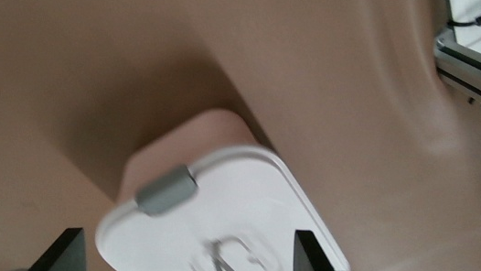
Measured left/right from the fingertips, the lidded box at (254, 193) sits six centimetres right.
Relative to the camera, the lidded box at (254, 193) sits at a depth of thirty-nine centimetres.
